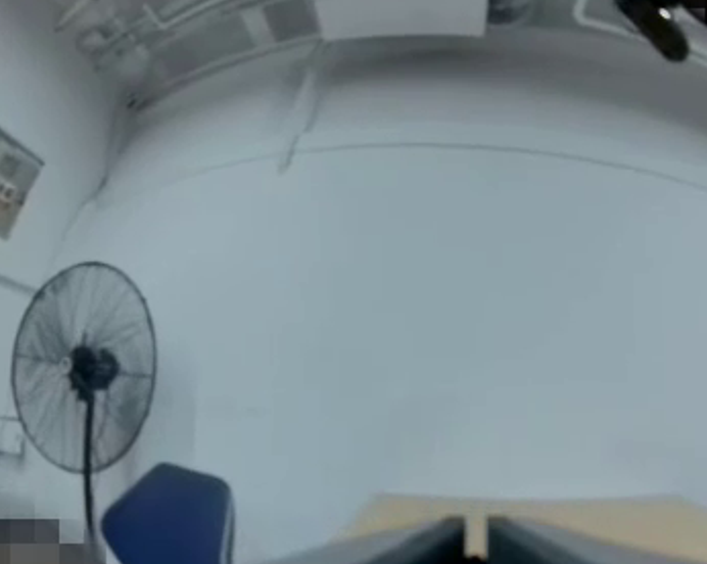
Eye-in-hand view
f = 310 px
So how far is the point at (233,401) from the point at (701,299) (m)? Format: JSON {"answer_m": 1.885}
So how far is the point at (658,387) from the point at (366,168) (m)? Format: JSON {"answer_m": 1.470}
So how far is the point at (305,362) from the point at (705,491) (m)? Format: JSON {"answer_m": 1.566}
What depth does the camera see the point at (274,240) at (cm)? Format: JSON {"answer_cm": 138.6}
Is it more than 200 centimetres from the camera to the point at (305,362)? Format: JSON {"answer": false}
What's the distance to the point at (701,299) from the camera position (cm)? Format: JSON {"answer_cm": 71.1}
